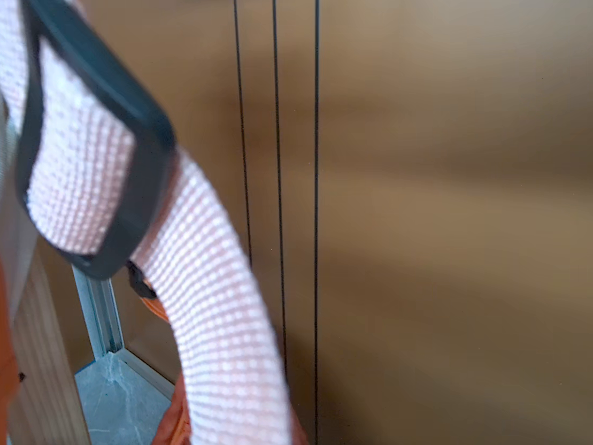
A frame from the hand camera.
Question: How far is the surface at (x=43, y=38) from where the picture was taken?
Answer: Around 4.7 centimeters.

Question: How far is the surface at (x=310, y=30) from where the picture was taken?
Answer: Around 25.8 centimeters.

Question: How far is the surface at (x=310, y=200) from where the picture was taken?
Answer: Around 30.1 centimeters.

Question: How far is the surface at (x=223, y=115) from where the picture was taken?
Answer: Around 32.1 centimeters.

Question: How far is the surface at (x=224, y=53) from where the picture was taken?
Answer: Around 30.1 centimeters.

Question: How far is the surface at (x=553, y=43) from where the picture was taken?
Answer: Around 20.1 centimeters.

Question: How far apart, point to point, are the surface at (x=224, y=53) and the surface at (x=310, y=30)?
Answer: Around 8.4 centimeters.

